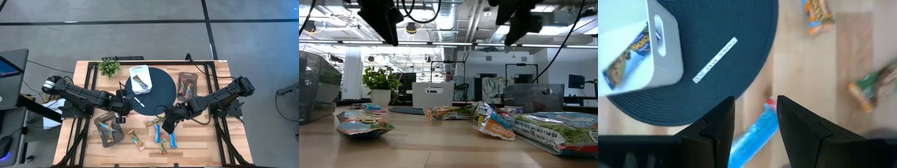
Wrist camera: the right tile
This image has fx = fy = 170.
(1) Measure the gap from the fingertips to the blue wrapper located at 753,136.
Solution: Around 14.4 cm to the blue wrapper located at 753,136.
